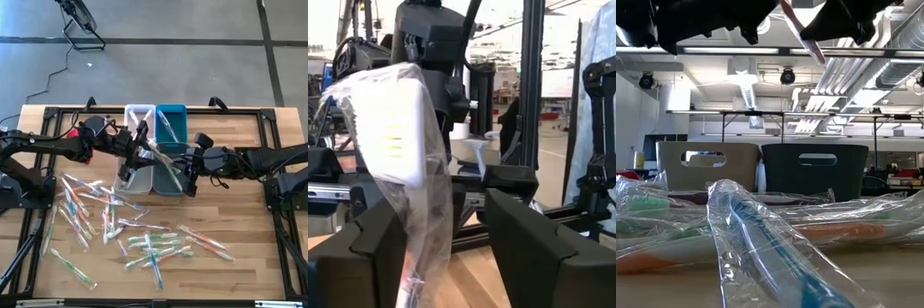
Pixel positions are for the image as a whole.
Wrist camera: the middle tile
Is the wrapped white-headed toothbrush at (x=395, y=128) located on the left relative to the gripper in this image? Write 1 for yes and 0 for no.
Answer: 1
